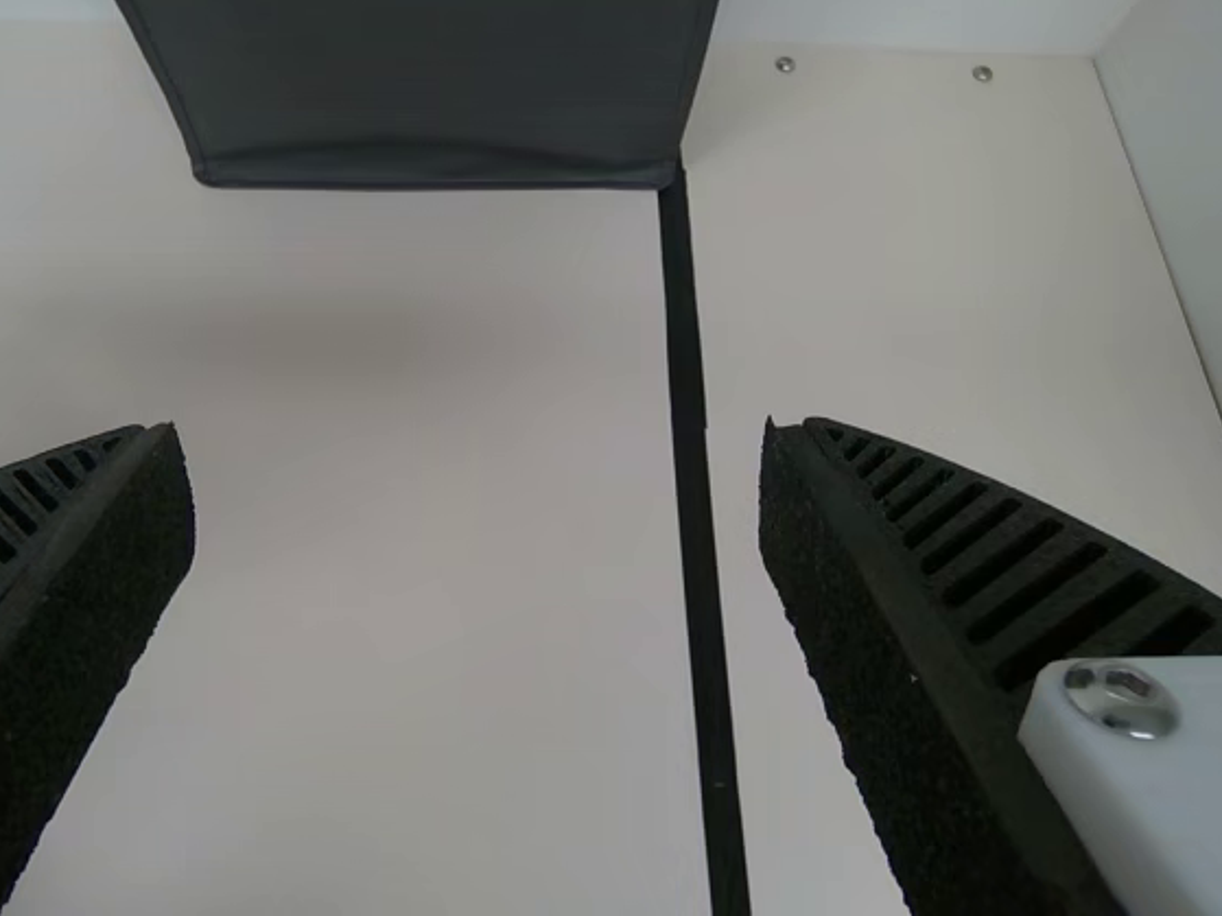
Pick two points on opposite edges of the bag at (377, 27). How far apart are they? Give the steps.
Real span ≈ 28.9 cm
Endpoints: (132, 27), (709, 27)
Apparent span = 709 - 132 = 577 px
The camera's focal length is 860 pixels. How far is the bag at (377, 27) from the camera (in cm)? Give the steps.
Distance from the camera = focal length · real span / apparent span = 860 · 28.9 / 577 = 43.1 cm
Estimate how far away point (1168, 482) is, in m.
0.472
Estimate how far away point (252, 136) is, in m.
0.496
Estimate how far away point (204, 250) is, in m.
0.506
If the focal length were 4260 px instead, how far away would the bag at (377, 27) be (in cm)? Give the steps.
Distance from the camera = focal length · real span / apparent span = 4260 · 28.9 / 577 = 213.4 cm
